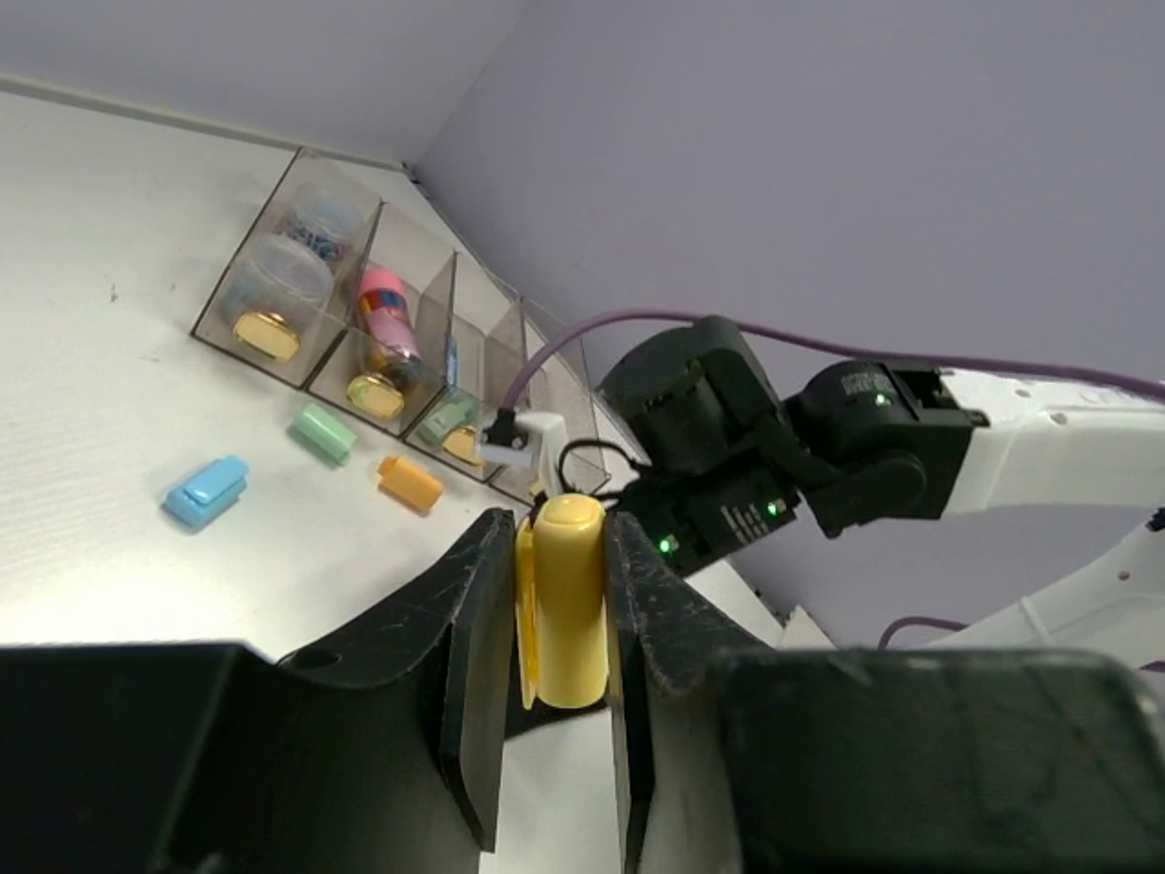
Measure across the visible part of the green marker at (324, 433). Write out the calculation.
Physical span ≈ 4.0 cm
Endpoints: (297, 415), (350, 451)
Span in pixels = √((350 − 297)² + (451 − 415)²) = 64 px
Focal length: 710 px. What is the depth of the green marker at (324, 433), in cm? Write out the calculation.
Depth = focal length × physical span ÷ span in pixels = 710 × 4.0 ÷ 64 = 44.4 cm
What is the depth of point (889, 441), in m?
0.326
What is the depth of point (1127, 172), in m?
0.604
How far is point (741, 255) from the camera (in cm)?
76.3
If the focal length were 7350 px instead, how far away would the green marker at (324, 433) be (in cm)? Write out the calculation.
Depth = focal length × physical span ÷ span in pixels = 7350 × 4.0 ÷ 64 = 459.4 cm
